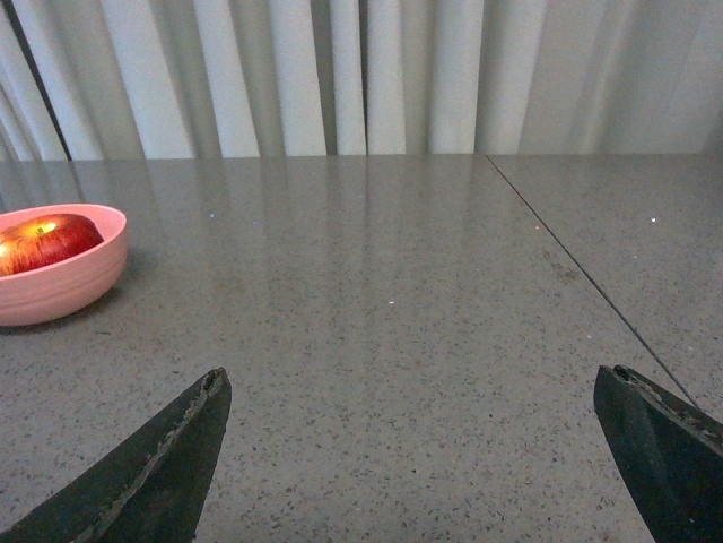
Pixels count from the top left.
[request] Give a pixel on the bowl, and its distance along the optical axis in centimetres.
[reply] (63, 284), 31 cm
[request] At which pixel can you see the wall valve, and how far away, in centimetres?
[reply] Not in frame
